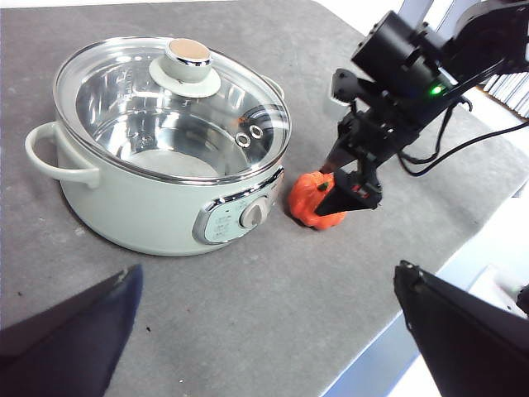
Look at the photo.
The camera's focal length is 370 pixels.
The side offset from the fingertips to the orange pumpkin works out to 5.3 centimeters right.
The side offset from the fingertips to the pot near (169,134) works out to 13.3 centimeters left.
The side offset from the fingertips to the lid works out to 10.0 centimeters left.
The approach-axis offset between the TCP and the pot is 37.8 centimeters.
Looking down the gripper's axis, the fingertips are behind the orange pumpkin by 34.9 centimeters.
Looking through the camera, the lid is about 48.1 centimeters away.
